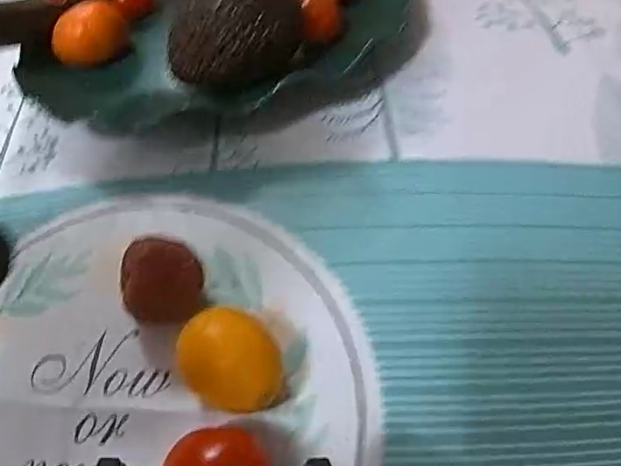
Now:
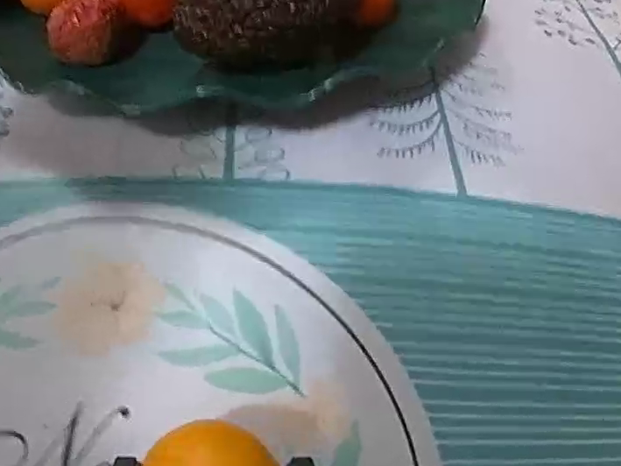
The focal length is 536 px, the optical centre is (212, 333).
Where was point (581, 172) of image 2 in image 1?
[509, 130]
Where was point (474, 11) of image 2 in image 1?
[401, 21]
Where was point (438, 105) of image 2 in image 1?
[380, 96]
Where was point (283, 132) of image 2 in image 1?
[255, 133]
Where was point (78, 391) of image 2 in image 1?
[103, 325]
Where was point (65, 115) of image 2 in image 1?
[95, 137]
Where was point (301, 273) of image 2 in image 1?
[266, 229]
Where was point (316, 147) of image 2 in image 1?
[280, 140]
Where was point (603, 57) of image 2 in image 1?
[542, 34]
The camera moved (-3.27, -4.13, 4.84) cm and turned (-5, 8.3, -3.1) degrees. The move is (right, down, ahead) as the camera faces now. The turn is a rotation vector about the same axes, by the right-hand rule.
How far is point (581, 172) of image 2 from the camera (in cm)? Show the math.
Same point in image 1: (509, 130)
Lens distortion: too large to triangulate
Depth by eye ≈ 16.4 cm
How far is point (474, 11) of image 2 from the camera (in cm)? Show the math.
Same point in image 1: (401, 21)
Lens distortion: too large to triangulate
Depth by eye ≈ 16.5 cm
